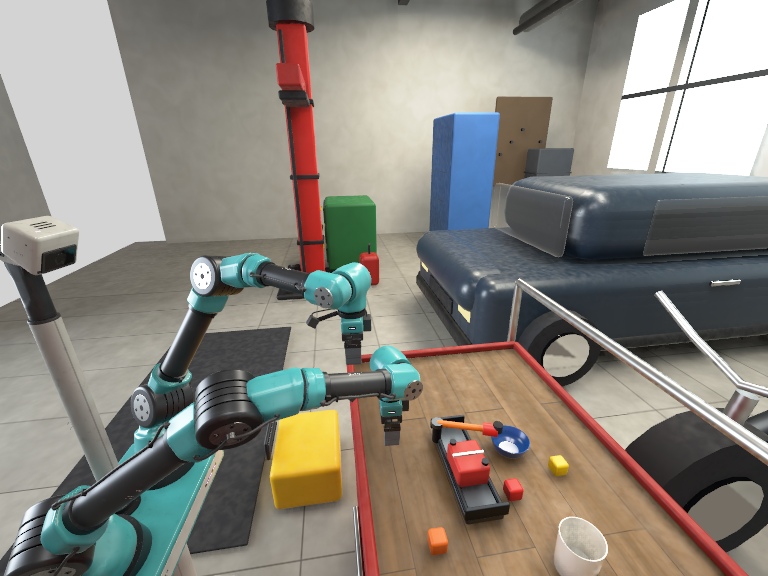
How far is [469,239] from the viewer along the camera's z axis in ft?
12.000

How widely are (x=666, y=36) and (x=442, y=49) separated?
348.6 centimetres

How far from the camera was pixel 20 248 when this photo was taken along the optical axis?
0.638 metres

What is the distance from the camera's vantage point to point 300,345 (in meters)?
3.336

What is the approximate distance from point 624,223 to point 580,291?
0.653 meters

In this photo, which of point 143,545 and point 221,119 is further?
point 221,119

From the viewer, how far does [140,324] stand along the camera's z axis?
3.780 meters

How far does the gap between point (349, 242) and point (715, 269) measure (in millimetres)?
3791

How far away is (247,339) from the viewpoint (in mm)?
3418

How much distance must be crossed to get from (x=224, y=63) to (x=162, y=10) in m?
1.121

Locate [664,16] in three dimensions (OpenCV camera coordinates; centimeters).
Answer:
(424.7, -411.1, 531.6)

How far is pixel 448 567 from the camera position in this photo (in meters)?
0.764

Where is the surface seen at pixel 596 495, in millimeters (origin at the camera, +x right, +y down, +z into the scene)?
(555, 542, 918)

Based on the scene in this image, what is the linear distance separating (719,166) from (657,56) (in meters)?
2.134

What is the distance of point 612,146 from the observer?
21.144 ft

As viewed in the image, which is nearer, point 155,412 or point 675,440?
point 155,412

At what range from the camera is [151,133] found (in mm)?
6384

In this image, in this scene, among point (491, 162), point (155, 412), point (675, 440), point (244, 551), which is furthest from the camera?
point (491, 162)

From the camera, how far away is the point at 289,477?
5.678 ft

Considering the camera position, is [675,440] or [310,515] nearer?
[675,440]

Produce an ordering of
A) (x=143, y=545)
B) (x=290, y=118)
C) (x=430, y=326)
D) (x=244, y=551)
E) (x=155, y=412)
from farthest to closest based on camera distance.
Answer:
1. (x=290, y=118)
2. (x=430, y=326)
3. (x=244, y=551)
4. (x=155, y=412)
5. (x=143, y=545)

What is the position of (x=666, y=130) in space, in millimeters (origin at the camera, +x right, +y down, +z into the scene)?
(4347, -2424, 5402)

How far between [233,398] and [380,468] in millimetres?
573
